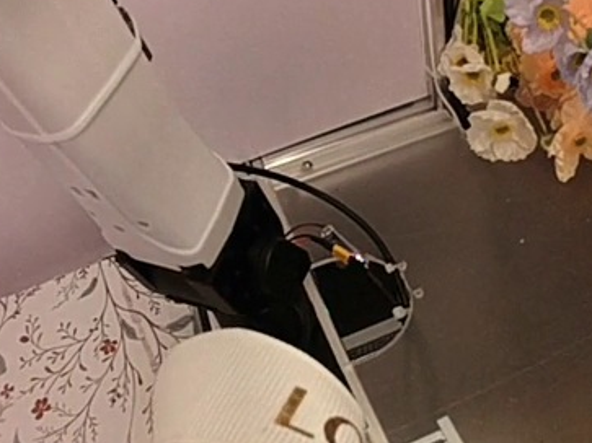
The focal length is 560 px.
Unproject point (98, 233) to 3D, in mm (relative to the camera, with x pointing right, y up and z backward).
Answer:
(-203, -13, -549)

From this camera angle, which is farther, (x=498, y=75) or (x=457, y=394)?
(x=498, y=75)

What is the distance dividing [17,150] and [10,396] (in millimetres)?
219

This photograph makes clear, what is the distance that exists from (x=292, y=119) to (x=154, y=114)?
1.131ft

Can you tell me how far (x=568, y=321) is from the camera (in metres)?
0.350

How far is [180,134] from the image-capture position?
0.756 ft

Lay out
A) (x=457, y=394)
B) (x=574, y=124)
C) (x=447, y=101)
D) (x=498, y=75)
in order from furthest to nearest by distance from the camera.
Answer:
(x=447, y=101) → (x=498, y=75) → (x=574, y=124) → (x=457, y=394)

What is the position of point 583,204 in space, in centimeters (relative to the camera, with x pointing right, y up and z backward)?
(24.0, 1.3, -42.3)

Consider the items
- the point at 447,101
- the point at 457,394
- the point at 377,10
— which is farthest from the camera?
the point at 447,101

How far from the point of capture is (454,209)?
455 millimetres

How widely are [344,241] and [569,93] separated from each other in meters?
0.240

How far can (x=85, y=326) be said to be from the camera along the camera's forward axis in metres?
0.453

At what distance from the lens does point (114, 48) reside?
18.9 centimetres

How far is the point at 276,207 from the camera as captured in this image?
307 millimetres

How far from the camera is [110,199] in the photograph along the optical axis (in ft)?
0.721

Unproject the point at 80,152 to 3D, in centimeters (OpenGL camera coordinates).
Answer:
(-8.0, 2.5, -19.5)

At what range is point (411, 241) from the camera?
44.0cm

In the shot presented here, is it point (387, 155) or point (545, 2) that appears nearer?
point (545, 2)

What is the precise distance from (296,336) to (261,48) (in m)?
0.276

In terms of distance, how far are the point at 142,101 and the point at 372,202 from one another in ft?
0.996

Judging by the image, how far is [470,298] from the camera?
38.6 centimetres

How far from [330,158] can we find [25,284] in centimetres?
35.5

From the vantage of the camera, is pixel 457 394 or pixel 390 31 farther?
pixel 390 31
